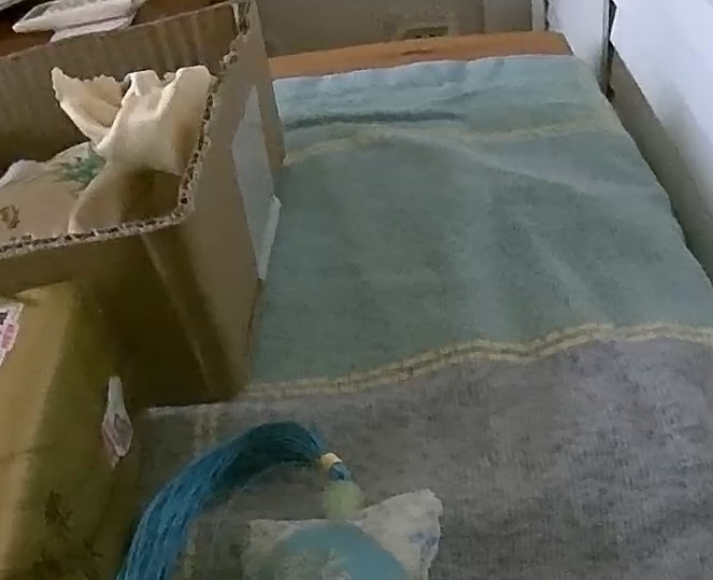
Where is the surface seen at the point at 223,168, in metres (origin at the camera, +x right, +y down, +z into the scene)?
(-0.036, -0.034, 0.216)

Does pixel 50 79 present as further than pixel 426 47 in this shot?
No

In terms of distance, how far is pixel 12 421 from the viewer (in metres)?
0.15

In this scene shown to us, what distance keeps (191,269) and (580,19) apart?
1.069ft

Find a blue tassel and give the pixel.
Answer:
[172,513]

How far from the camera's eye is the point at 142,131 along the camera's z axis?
22.6cm

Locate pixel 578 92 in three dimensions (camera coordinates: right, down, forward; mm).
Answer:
(96, -89, 335)

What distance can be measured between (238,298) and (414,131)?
12.8cm

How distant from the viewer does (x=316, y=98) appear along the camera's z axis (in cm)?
34.9

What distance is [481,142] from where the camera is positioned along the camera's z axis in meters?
0.31

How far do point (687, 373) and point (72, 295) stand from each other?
0.16 metres

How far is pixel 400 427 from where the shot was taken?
20.1 cm

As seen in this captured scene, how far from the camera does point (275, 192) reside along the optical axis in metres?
0.30

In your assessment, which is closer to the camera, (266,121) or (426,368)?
(426,368)

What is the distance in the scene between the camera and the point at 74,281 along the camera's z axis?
184 millimetres

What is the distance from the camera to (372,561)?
126 mm

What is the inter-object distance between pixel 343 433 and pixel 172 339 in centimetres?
5.0

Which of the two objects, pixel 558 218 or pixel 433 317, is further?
pixel 558 218
